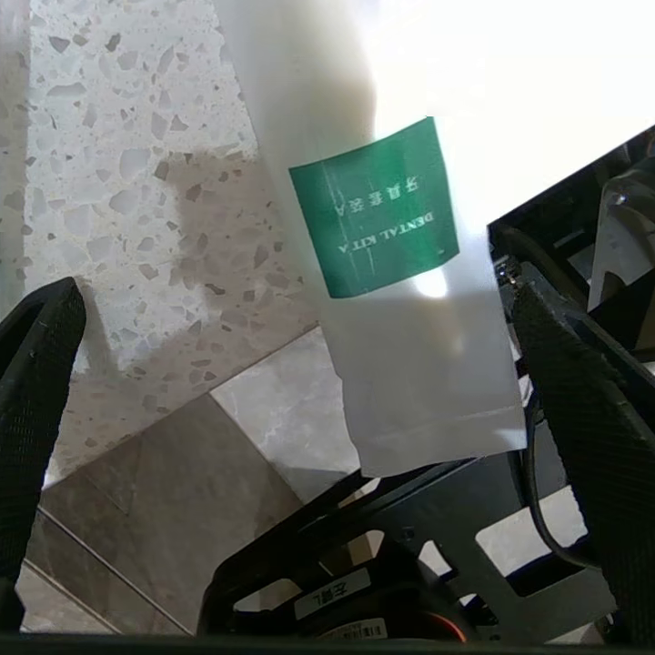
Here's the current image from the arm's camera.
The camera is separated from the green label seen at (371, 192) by 10.8cm.
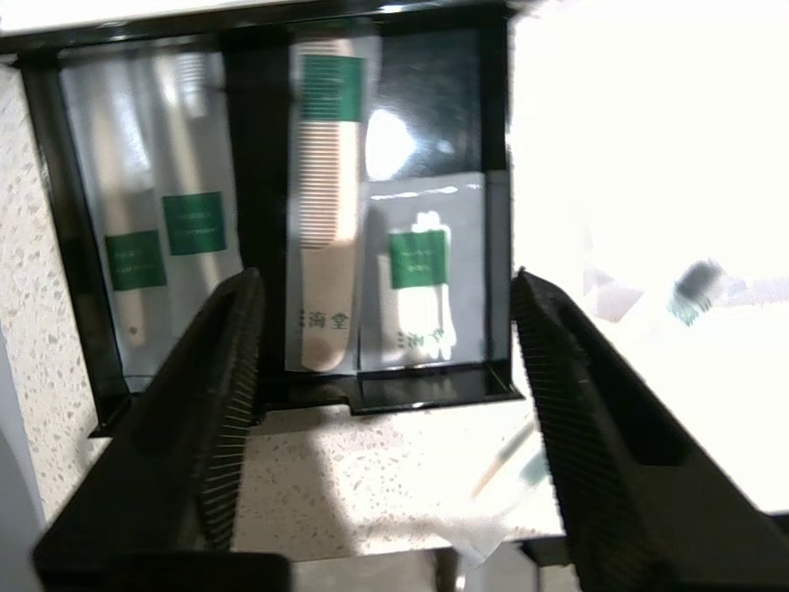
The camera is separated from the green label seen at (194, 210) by 27.1cm.
